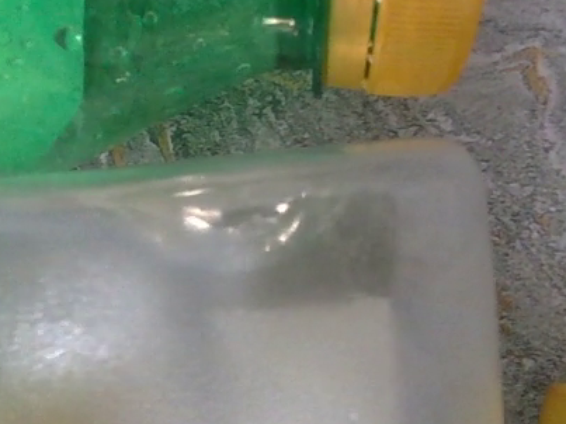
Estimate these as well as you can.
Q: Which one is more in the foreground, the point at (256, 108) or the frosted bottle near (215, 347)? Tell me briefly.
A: The frosted bottle near (215, 347) is closer to the camera.
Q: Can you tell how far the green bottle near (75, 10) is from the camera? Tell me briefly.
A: Its depth is about 5.7 cm.
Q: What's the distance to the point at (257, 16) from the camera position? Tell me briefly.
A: It's about 6.2 cm away.
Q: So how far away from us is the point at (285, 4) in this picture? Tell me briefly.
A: The camera is 6.1 cm from the point at (285, 4).
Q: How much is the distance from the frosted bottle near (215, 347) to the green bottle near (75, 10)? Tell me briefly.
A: Roughly 3.8 cm in a straight line.
